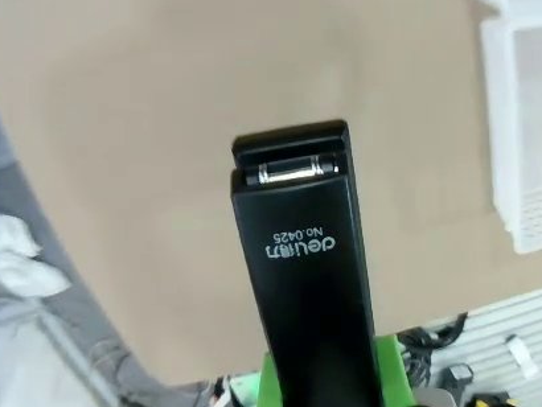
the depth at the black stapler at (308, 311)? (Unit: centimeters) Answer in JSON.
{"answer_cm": 11.2}

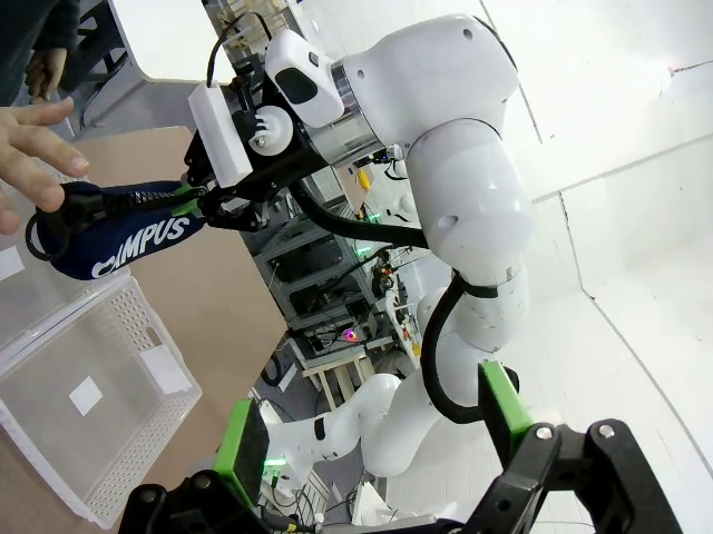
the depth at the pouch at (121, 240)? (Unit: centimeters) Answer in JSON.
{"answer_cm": 32.6}

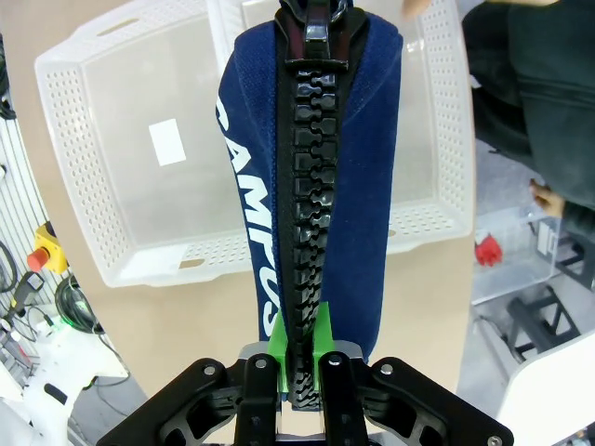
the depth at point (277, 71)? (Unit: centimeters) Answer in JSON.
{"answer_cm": 9.6}

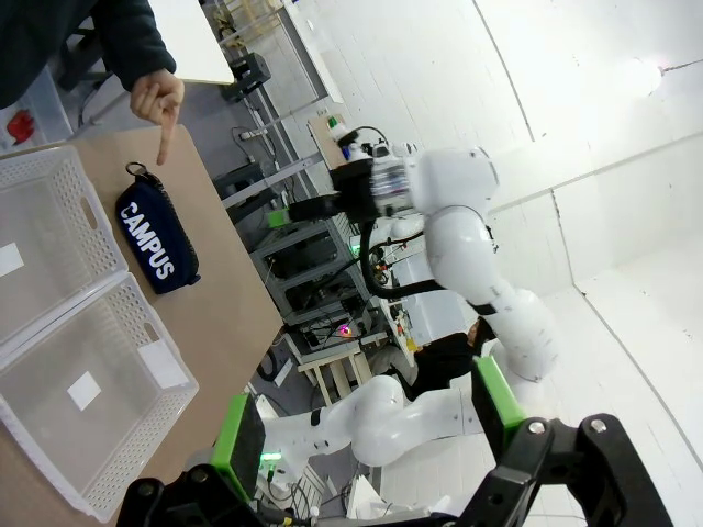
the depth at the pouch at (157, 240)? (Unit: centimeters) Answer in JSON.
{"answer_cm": 63.5}

